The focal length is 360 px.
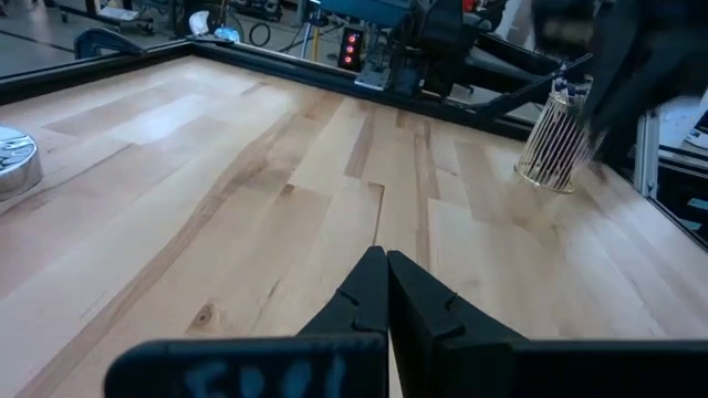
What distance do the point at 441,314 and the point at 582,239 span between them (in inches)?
13.91

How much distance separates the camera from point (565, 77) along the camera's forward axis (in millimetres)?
526

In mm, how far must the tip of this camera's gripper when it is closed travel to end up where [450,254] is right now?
187

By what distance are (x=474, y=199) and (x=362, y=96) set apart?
0.974 ft

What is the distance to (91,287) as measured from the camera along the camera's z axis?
0.187 meters

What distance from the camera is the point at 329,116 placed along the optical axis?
485 millimetres

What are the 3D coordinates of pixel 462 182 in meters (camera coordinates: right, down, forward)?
(0.119, -0.022, 0.403)

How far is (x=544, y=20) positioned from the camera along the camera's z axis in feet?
0.944

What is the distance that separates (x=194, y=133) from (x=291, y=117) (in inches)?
5.05

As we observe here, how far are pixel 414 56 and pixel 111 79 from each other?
1.372 feet

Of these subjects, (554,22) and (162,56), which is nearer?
(554,22)

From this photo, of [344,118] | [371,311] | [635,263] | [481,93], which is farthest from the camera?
[481,93]

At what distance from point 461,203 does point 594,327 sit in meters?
0.153

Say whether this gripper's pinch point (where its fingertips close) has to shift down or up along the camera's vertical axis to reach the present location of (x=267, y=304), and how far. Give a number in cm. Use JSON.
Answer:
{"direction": "down", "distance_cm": 3.9}

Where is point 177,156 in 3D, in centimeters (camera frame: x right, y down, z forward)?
(-15.9, -4.1, 31.6)

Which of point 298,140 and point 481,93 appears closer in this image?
point 298,140

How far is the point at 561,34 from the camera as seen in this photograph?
0.948 feet

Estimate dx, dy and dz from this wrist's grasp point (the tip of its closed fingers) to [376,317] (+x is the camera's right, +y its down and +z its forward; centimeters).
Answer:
(-0.7, 0.2, -4.4)

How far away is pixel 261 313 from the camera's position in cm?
19.8

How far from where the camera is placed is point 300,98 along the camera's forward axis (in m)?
0.521

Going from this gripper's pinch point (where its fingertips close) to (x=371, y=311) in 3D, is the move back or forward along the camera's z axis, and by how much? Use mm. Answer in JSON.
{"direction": "back", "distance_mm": 42}

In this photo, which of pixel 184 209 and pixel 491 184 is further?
pixel 491 184

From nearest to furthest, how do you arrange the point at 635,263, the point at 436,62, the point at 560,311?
the point at 560,311 < the point at 635,263 < the point at 436,62

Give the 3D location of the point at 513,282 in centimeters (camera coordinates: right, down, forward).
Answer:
(11.9, 6.1, 27.1)

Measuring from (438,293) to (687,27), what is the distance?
0.893ft

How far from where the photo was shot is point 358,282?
8.1 centimetres

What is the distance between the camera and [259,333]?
18.7 centimetres
